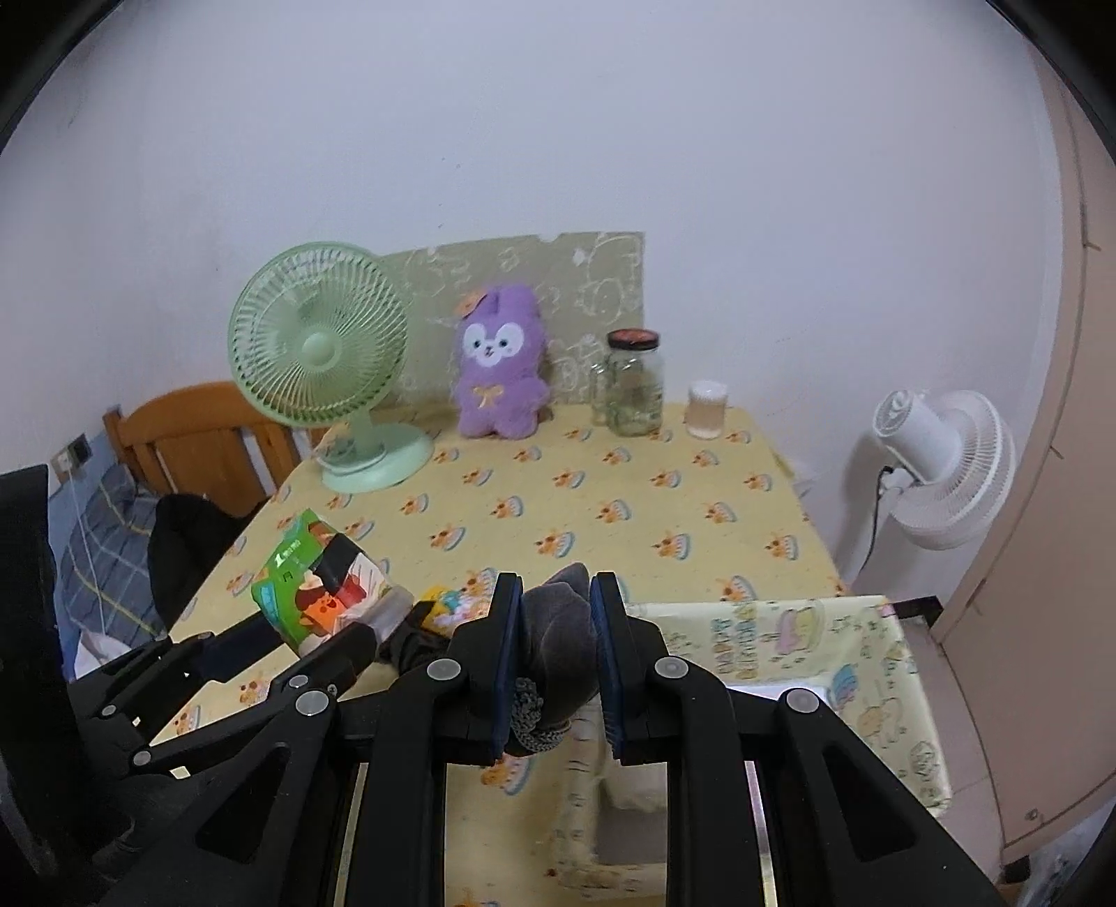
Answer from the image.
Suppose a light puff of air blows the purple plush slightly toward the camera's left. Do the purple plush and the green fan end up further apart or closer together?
Closer together.
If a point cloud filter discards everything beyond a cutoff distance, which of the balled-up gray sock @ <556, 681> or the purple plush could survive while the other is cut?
The balled-up gray sock.
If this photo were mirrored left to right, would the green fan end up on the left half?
No.
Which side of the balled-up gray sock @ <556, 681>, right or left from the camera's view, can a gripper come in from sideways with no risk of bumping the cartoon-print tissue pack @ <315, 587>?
Right.
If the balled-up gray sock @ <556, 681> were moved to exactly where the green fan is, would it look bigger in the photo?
No.
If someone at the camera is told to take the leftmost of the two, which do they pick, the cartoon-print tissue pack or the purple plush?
The cartoon-print tissue pack.
